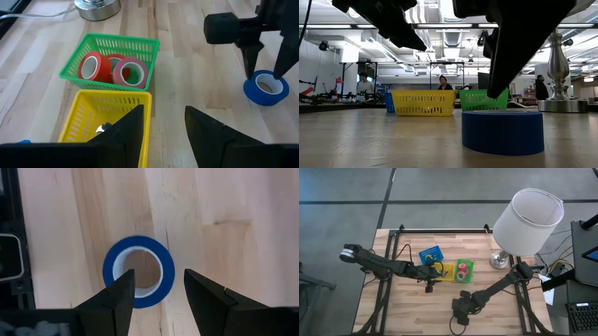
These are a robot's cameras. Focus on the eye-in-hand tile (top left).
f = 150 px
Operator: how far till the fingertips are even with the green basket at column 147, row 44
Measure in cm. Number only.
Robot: 19.8
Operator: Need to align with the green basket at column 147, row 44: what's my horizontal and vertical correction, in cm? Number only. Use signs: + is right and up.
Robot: [-1.7, 3.0]
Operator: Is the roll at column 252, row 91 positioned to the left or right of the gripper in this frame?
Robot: right
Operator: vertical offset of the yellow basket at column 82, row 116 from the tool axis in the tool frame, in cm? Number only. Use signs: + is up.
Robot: -6.8
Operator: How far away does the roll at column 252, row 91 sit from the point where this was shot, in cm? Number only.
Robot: 25.8
